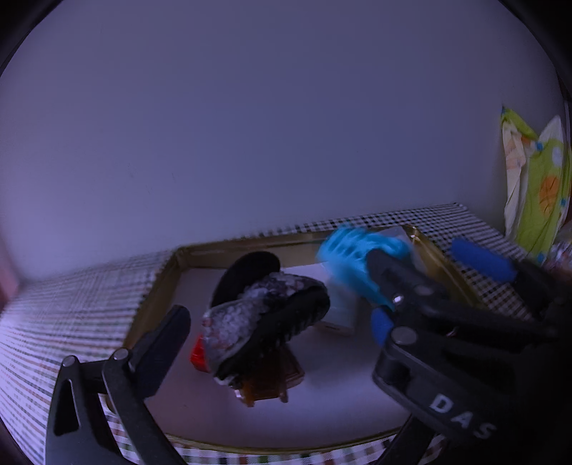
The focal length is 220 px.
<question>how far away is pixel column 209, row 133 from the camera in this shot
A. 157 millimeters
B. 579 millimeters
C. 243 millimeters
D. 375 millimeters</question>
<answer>D</answer>
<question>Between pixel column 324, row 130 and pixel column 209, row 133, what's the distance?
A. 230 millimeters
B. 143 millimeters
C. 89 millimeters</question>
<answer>A</answer>
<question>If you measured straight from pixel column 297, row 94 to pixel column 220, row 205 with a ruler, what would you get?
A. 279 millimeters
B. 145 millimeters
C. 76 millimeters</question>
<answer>A</answer>
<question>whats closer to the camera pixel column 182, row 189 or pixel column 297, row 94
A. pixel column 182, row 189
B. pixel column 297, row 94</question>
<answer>B</answer>
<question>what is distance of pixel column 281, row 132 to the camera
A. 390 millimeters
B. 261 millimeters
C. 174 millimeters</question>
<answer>A</answer>
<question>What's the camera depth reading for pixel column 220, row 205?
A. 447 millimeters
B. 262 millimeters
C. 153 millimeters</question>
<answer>A</answer>
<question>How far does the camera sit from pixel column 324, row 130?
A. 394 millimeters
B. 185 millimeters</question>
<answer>A</answer>
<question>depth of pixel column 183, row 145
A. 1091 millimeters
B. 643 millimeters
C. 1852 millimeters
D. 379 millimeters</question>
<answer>D</answer>
